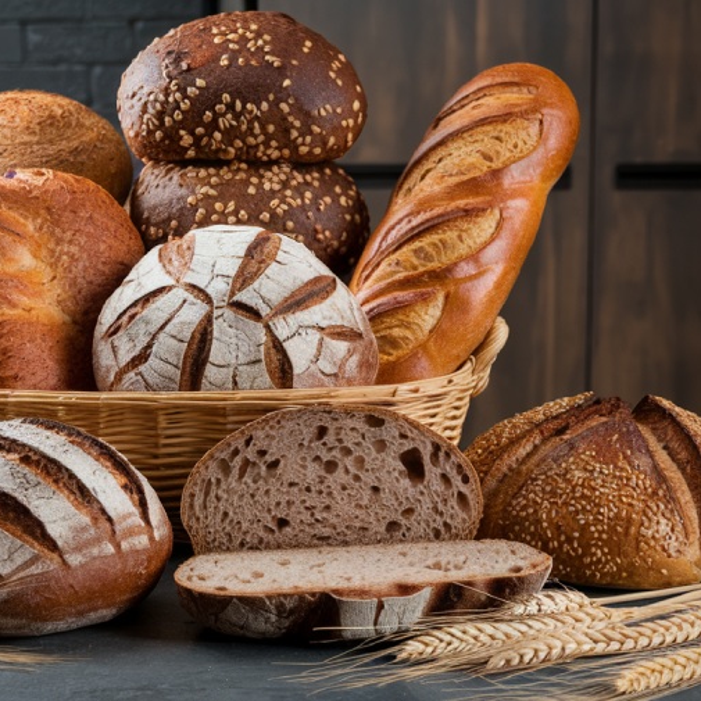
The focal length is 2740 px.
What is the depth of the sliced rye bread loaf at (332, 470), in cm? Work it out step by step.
Endpoints: (181, 495), (479, 480)
True span ~ 19.1 cm
Span in pixels = sqrt((479 - 181)**2 + (495 - 480)**2) = 298 px
Distance = focal length * true span / span in pixels = 2740 * 19.1 / 298 = 175.6 cm
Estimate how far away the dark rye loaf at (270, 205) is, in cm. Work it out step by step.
Endpoints: (131, 188), (370, 226)
True span ~ 18.8 cm
Span in pixels = sqrt((370 - 131)**2 + (226 - 188)**2) = 242 px
Distance = focal length * true span / span in pixels = 2740 * 18.8 / 242 = 212.9 cm
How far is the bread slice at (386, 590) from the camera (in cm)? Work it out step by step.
Endpoints: (180, 599), (548, 580)
True span ~ 22.3 cm
Span in pixels = sqrt((548 - 180)**2 + (599 - 580)**2) = 368 px
Distance = focal length * true span / span in pixels = 2740 * 22.3 / 368 = 166.0 cm
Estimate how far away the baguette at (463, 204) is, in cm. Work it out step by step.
Endpoints: (539, 65), (381, 384)
True span ~ 27.5 cm
Span in pixels = sqrt((539 - 381)**2 + (384 - 65)**2) = 356 px
Distance = focal length * true span / span in pixels = 2740 * 27.5 / 356 = 211.7 cm
